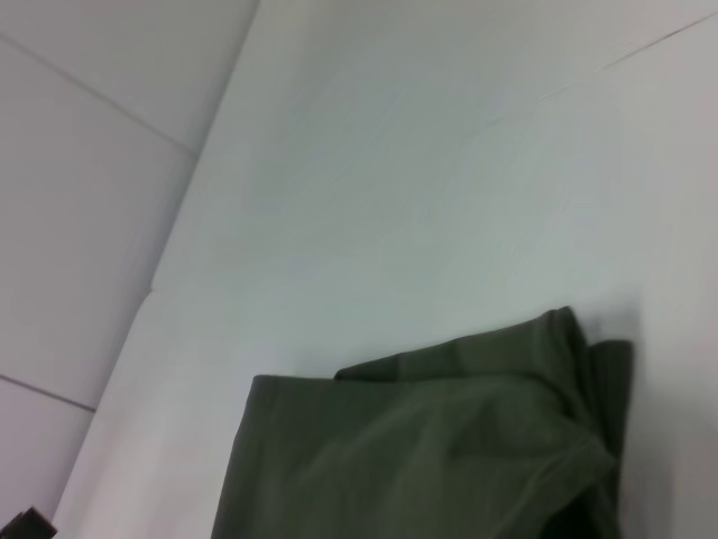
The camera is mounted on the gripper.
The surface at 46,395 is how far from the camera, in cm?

It's roughly 82.2 centimeters from the lens.

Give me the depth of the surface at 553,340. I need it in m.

Roughly 0.305 meters from the viewpoint.

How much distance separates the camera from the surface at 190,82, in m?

Its depth is about 1.015 meters.

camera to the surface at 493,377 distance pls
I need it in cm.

About 31.3 centimeters from the camera.

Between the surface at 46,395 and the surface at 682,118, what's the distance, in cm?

76.1 centimeters

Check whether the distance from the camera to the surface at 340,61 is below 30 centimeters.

no

